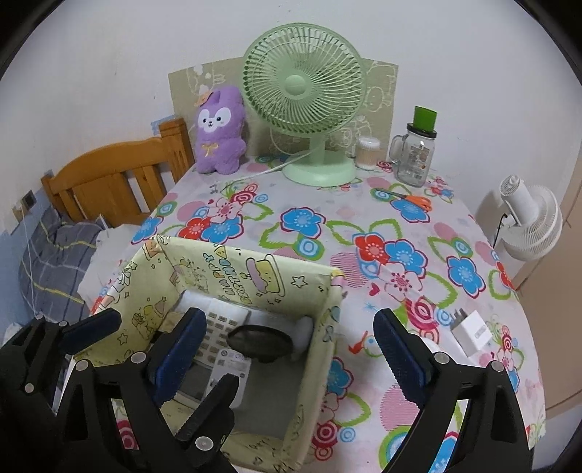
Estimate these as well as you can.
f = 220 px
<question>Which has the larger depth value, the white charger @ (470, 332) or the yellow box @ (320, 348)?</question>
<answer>the white charger</answer>
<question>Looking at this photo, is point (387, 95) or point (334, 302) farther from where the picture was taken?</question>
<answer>point (387, 95)</answer>
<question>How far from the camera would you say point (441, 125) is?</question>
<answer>0.449m</answer>
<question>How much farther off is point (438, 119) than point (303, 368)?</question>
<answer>0.240m</answer>
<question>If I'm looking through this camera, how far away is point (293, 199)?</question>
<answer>0.415m</answer>
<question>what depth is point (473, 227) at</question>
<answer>0.351m</answer>
